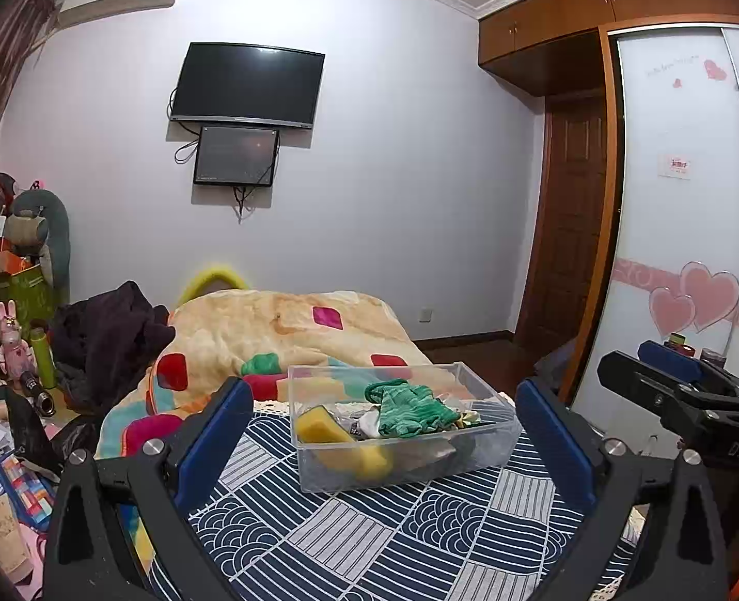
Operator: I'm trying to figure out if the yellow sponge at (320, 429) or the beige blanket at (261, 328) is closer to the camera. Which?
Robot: The yellow sponge
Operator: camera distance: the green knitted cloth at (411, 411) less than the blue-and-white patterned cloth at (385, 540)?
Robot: No
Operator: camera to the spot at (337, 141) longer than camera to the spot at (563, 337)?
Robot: No
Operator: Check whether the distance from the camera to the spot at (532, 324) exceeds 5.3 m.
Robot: No
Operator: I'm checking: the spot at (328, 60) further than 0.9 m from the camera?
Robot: Yes
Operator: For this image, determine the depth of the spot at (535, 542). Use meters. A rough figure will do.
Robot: Approximately 0.2 m
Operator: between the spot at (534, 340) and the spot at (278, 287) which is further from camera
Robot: The spot at (534, 340)
